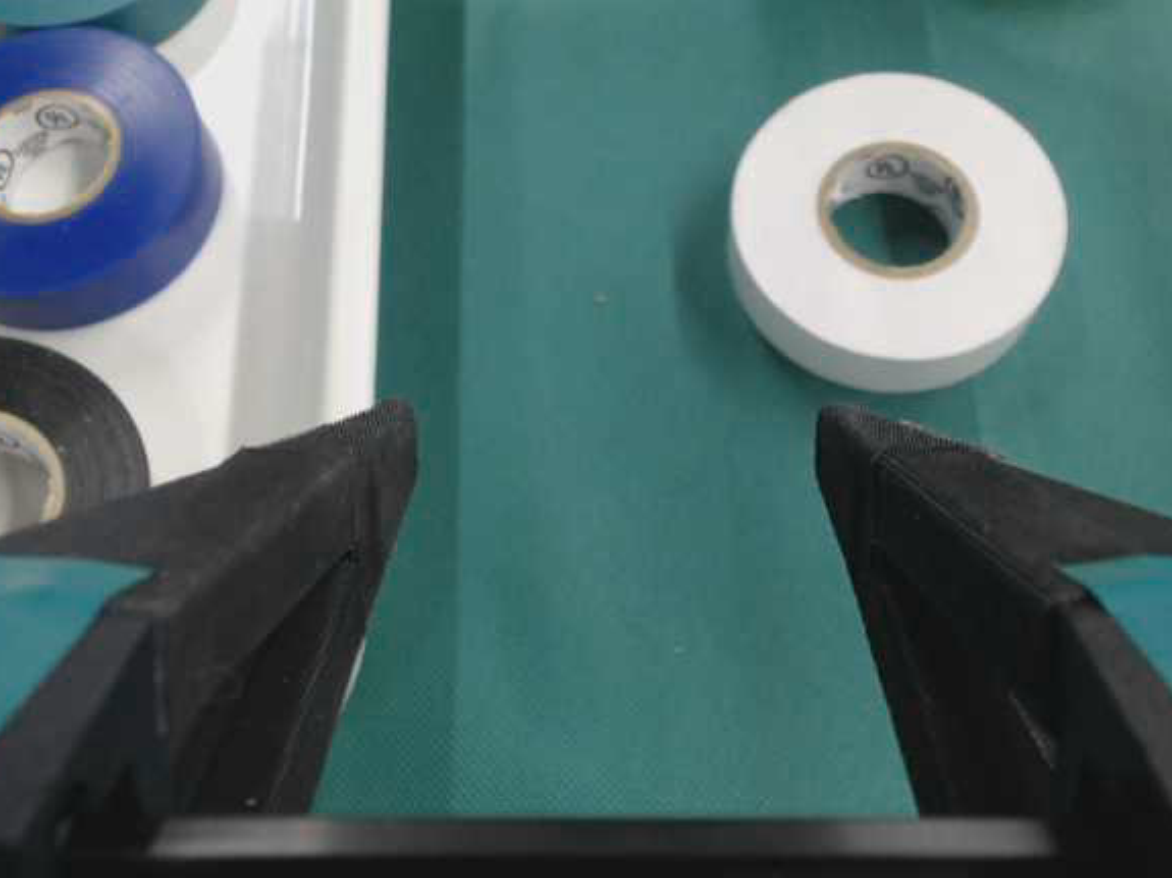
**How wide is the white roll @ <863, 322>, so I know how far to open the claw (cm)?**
7.5 centimetres

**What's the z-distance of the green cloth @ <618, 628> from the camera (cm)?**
27.7 centimetres

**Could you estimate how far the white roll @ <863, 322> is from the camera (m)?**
0.284 metres

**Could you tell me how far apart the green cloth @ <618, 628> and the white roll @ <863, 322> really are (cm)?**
8.5 centimetres

